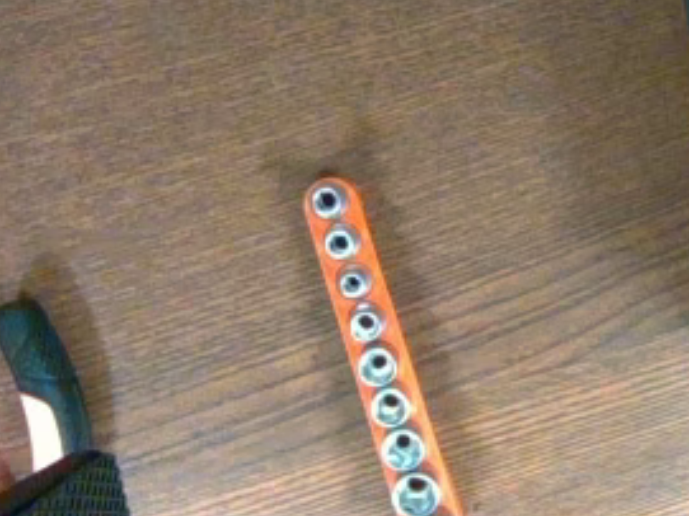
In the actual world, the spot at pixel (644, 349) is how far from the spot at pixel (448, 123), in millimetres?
A straight line from the spot at pixel (644, 349) to the spot at pixel (448, 123) would be 96 millimetres long.
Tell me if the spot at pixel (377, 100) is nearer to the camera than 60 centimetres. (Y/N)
Y
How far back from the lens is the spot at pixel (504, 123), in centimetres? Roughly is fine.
Seen from the camera, the spot at pixel (504, 123) lies at a depth of 25 centimetres.
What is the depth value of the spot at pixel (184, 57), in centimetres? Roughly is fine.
The spot at pixel (184, 57) lies at roughly 27 centimetres from the camera.
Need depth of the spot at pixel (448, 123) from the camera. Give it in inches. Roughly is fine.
In camera coordinates, the spot at pixel (448, 123) has a depth of 10 inches.
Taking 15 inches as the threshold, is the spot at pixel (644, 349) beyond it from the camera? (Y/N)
N
